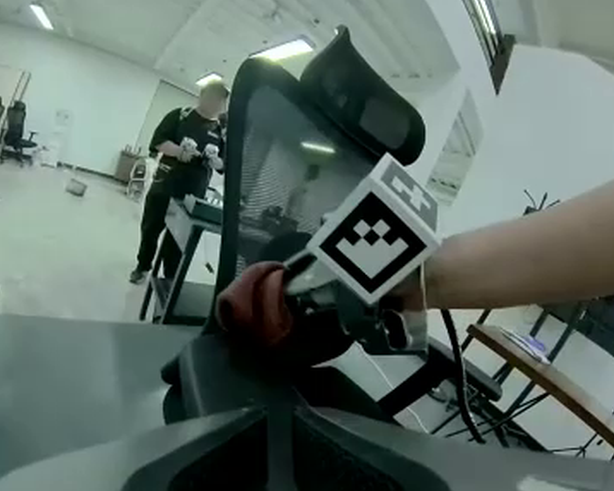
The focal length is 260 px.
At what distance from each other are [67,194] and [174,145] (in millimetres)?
2776

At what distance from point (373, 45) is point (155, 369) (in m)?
3.200

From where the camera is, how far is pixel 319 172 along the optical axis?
479 millimetres

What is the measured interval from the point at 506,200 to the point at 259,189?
8.812 ft

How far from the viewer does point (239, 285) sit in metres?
0.240

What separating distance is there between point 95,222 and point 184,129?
1.898 m

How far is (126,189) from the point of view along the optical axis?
456.6cm

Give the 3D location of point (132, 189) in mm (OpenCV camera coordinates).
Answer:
(-3160, -1111, 4175)

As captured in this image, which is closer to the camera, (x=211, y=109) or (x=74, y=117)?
(x=211, y=109)

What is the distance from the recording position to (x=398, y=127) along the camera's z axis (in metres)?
0.569

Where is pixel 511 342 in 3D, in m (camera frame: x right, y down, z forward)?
(0.728, 0.315, 0.752)

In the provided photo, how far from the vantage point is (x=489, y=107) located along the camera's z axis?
230.0 cm

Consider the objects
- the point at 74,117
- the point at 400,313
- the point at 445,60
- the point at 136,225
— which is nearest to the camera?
the point at 400,313

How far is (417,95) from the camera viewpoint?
2.517 meters

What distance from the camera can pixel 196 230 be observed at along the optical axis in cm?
109.5

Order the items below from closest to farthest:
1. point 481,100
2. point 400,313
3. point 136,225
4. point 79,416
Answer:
point 400,313 → point 79,416 → point 481,100 → point 136,225

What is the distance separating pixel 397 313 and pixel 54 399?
1.005m

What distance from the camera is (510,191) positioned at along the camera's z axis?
2176 mm

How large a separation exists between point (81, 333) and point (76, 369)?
0.700ft

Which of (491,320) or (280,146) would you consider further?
(491,320)

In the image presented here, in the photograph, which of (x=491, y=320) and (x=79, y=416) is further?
(x=491, y=320)

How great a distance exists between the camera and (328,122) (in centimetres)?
47.5

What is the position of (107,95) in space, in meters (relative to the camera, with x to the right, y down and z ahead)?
(-3.835, -3.135, 4.008)
